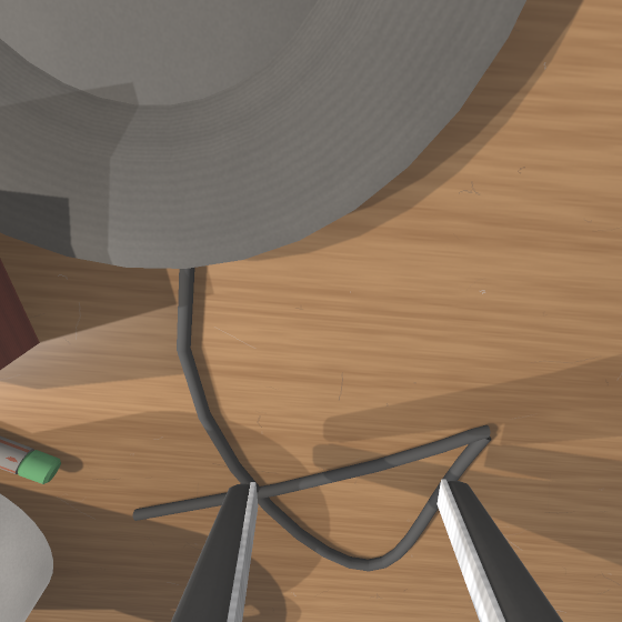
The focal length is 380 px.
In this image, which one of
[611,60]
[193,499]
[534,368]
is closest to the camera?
[611,60]

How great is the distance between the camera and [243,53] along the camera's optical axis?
0.257 feet

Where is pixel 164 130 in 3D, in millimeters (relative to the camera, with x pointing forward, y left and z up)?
(82, 32, 39)

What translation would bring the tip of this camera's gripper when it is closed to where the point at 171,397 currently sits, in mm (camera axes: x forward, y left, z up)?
(13, 54, 24)

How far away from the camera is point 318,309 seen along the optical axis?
105 millimetres

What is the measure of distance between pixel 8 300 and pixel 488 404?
0.14 m

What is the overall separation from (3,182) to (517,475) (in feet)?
0.54

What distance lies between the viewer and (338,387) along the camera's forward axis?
115mm

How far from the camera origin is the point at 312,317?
0.11 meters

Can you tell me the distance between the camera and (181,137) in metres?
0.08

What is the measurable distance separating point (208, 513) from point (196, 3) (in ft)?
0.49

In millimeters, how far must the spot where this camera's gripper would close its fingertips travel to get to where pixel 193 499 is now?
60

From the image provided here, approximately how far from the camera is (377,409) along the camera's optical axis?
118mm

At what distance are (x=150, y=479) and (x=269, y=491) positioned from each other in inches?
1.65

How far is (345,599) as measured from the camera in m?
0.16

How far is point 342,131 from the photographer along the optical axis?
76 mm

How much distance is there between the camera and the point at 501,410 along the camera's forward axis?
0.383ft

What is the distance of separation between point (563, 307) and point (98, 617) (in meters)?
0.22

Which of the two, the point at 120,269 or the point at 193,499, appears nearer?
the point at 120,269

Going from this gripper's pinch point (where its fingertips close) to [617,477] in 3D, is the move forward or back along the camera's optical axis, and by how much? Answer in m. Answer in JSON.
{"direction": "forward", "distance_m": 0.021}

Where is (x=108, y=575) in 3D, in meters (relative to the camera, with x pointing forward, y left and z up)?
(0.153, 0.082, -0.107)

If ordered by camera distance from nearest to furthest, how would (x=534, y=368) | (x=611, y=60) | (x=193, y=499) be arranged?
(x=611, y=60)
(x=534, y=368)
(x=193, y=499)

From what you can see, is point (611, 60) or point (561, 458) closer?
point (611, 60)

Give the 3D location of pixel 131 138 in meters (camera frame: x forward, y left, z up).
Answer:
(0.082, 0.039, 0.037)

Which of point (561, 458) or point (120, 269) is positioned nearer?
point (120, 269)

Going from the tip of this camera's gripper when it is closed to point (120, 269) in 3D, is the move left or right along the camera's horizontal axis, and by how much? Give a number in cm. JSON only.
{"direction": "left", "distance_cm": 6.1}
